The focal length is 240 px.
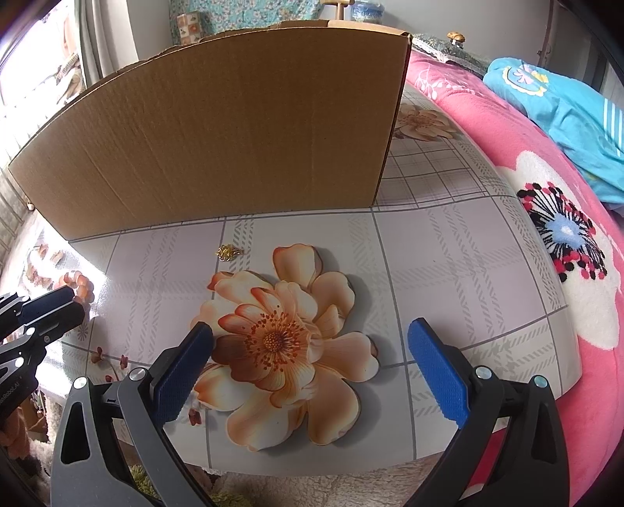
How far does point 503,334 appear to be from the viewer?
0.10 m

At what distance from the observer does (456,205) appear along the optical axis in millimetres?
147

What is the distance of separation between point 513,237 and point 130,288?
266 mm

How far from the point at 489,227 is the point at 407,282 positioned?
78 mm

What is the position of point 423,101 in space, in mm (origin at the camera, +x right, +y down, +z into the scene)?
(150, -204, 239)

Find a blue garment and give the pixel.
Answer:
[565,116]

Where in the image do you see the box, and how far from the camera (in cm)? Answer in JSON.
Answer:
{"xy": [218, 132], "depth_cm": 9.9}

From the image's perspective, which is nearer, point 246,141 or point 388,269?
point 246,141

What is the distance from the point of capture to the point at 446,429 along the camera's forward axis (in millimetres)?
82

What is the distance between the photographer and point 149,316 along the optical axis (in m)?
0.12

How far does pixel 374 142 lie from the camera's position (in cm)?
11.2

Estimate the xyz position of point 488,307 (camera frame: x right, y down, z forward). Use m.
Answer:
(0.102, 0.028, 0.106)

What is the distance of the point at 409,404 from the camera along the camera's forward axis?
0.09 metres

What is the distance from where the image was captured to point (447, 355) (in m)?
0.07

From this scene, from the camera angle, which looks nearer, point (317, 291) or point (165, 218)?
point (317, 291)

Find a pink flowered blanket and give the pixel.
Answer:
(546, 233)

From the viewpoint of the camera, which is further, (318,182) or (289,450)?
(318,182)

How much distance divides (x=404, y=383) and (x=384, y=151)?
0.12 metres

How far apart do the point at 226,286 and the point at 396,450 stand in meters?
0.13

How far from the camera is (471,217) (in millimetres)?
138
